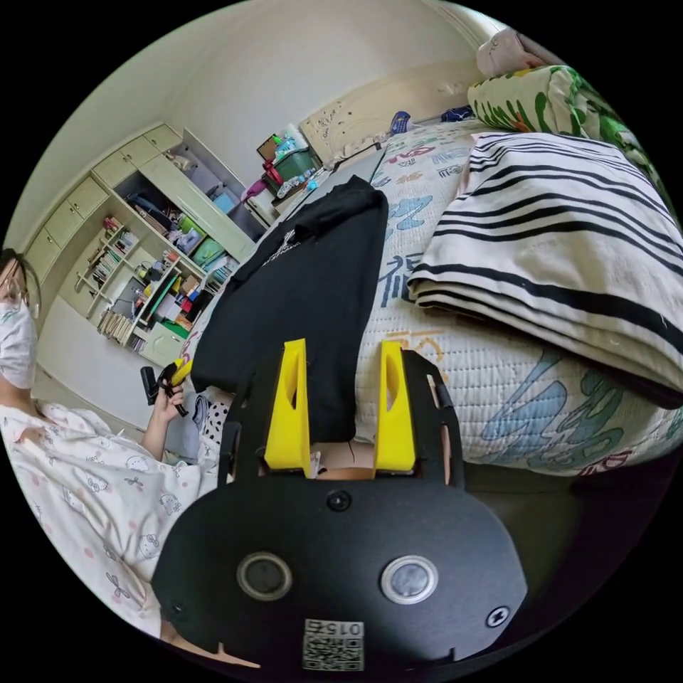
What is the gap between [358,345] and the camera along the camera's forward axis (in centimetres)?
18.3

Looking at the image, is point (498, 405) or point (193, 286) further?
point (193, 286)

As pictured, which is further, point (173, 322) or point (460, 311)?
point (173, 322)

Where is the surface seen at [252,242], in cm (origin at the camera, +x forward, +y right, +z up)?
(232.9, -113.6, 136.9)

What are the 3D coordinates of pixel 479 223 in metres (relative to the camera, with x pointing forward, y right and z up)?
(0.136, 0.130, 0.112)

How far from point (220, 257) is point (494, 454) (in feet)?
9.008

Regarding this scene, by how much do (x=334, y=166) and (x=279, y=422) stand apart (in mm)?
1835

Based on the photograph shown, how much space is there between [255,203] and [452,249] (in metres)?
2.362

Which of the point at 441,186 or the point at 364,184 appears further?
the point at 364,184

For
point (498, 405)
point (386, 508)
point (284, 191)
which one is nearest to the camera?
point (386, 508)

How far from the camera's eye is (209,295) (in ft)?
6.118

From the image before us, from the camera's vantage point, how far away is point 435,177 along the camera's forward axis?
275 mm

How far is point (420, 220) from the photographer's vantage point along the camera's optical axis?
232mm

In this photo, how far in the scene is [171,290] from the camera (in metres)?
1.783

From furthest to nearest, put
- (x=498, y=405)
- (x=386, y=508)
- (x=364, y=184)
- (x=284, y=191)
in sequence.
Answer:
(x=284, y=191) > (x=364, y=184) > (x=498, y=405) > (x=386, y=508)

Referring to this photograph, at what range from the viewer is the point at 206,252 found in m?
1.898

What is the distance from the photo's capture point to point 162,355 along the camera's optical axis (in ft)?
5.025

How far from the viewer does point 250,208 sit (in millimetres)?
1818

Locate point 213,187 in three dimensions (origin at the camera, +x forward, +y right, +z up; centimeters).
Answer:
(181.7, -164.0, 207.2)

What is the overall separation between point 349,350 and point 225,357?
10.37 inches

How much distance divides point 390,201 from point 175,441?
3.425 ft

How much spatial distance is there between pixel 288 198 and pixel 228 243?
1.051 m

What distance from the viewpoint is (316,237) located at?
0.362 m
